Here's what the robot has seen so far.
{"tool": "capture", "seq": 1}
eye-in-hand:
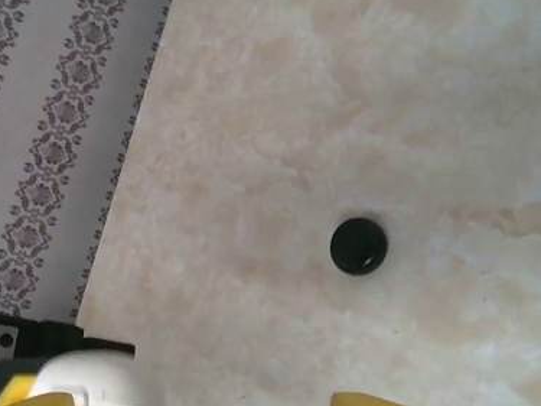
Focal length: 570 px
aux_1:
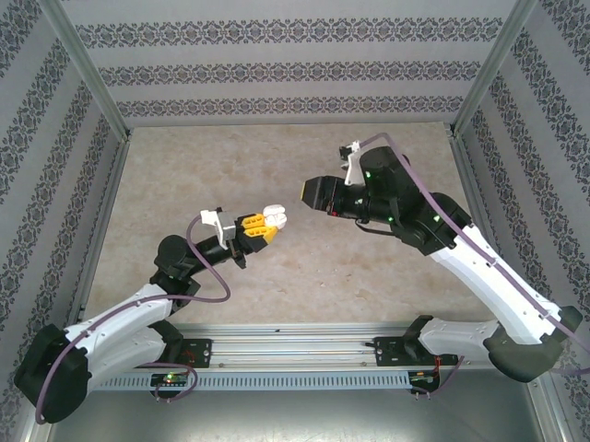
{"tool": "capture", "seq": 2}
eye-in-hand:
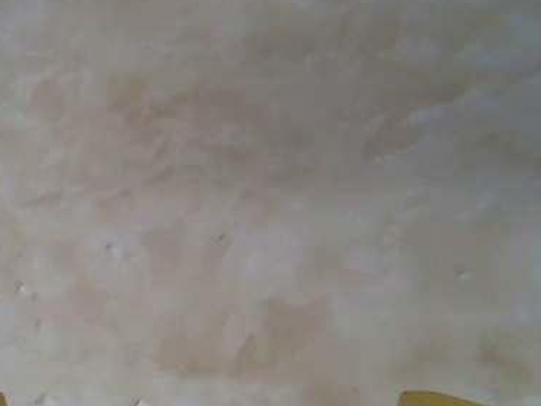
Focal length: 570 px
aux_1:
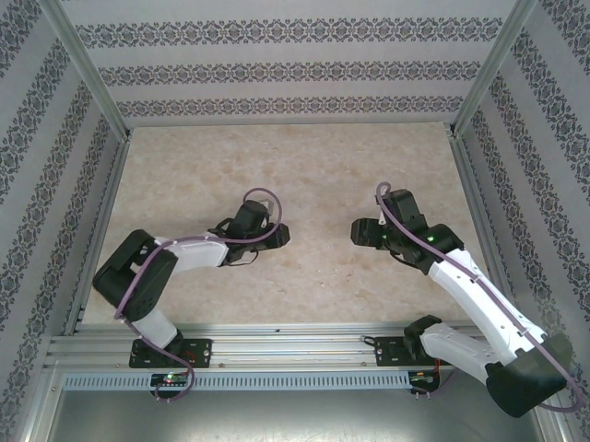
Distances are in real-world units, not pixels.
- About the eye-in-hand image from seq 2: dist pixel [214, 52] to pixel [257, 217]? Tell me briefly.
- Somewhere around 8.3 cm.
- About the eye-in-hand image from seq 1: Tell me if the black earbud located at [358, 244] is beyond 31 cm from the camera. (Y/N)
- Y
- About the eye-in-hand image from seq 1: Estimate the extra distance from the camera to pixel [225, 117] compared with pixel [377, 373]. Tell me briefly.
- About 19.7 cm.
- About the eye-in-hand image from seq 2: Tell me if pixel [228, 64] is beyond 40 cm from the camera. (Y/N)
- N
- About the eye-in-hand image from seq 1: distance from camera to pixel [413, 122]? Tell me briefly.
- 50.1 cm, roughly.
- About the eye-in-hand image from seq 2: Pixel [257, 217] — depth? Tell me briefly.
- Roughly 25.9 cm from the viewpoint.
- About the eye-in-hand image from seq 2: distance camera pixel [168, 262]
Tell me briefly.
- Maybe 26.1 cm.
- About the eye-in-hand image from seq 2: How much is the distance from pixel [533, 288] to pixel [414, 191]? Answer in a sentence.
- I'd say 6.0 cm.
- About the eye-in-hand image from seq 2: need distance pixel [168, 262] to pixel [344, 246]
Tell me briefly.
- approx 8.0 cm
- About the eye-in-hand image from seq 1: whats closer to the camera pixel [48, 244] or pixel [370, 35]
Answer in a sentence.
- The closer one is pixel [370, 35].
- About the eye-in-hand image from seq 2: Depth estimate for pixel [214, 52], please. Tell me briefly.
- Roughly 27.3 cm from the viewpoint.
